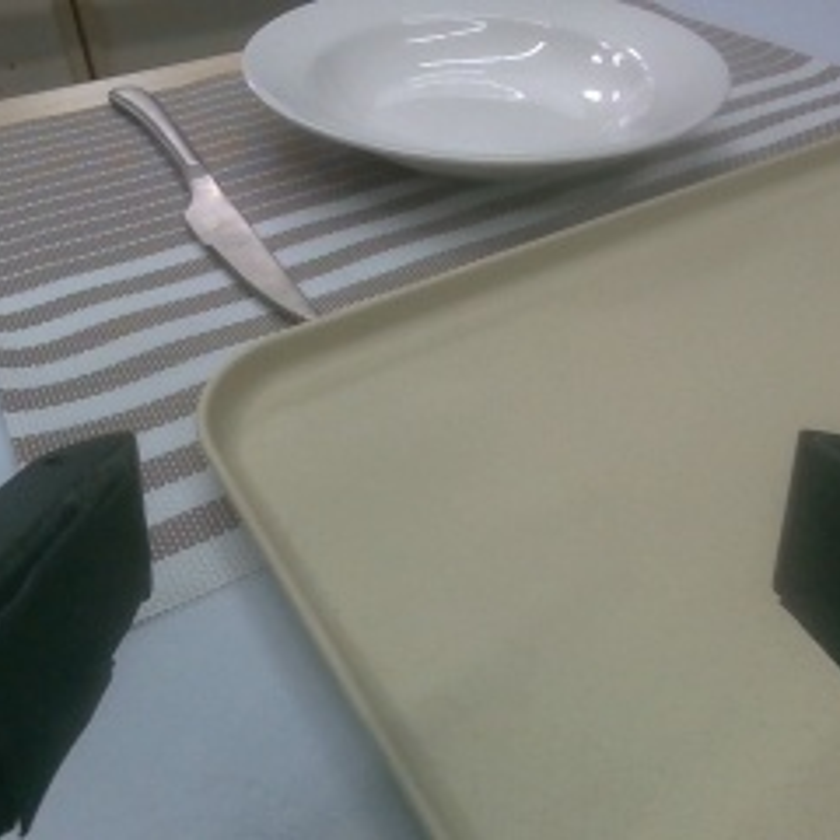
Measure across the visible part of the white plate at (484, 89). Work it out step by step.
True span ≈ 19.2 cm
Edges: (253, 89), (726, 89)
Span in the image = 726 - 253 = 473 px
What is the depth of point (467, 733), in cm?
15.7
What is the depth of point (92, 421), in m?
0.219
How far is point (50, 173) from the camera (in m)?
0.329
